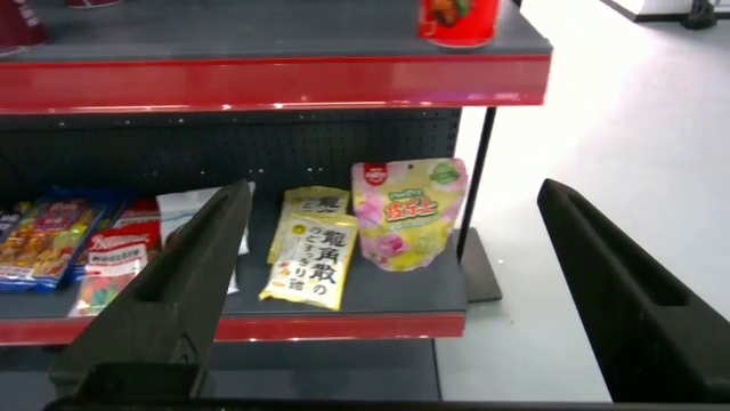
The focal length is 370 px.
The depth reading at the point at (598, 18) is 251.3cm.
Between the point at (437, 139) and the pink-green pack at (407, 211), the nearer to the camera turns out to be the pink-green pack at (407, 211).
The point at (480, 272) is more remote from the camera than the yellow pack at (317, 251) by 55.3cm.
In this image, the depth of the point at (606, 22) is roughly 248.9cm.
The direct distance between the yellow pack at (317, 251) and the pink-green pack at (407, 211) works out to 18.4cm.
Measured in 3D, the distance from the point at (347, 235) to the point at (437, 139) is 25.5cm.
